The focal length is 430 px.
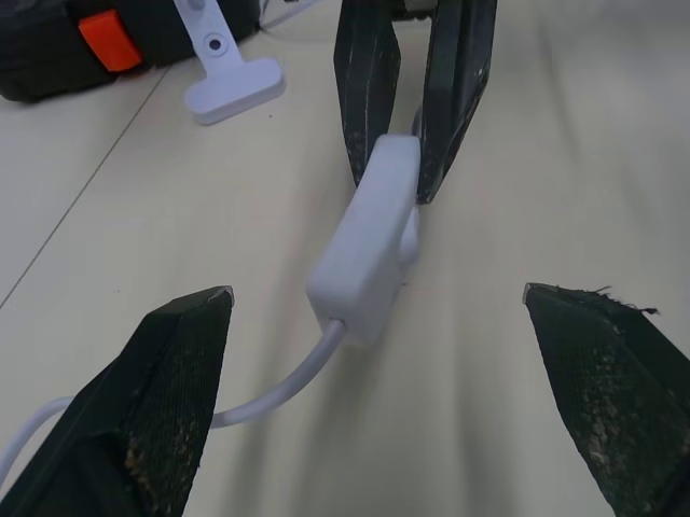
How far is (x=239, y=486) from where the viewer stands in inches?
6.66

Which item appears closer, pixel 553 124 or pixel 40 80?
pixel 553 124

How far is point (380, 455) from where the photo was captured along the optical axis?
0.17m

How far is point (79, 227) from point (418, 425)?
0.824 ft

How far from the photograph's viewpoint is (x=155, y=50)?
0.36 metres

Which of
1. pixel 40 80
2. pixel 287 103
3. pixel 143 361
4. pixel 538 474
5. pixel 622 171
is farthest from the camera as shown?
pixel 40 80

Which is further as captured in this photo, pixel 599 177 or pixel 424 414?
pixel 599 177

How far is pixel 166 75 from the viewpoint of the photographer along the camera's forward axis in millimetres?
368

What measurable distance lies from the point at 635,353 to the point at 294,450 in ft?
0.46

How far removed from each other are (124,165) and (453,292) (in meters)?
0.25

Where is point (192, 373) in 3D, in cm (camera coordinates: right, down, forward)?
(-2.8, 2.1, 7.7)

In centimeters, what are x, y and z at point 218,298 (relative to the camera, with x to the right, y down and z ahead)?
(-2.7, 0.8, 9.1)

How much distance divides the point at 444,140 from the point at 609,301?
0.05m

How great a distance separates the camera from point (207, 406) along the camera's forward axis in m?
0.08

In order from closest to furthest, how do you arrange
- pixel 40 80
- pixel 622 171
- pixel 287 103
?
pixel 622 171 → pixel 287 103 → pixel 40 80

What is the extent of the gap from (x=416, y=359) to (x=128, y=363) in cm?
13.6

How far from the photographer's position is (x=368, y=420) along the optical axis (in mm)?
173

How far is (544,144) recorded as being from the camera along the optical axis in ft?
0.77

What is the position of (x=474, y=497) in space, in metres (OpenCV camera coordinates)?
(0.046, 0.085, 0.150)

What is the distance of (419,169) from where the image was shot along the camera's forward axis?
4.30 inches

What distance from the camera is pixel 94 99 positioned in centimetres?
37.0

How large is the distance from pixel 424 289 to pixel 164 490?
15.0cm

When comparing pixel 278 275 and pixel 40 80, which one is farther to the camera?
pixel 40 80
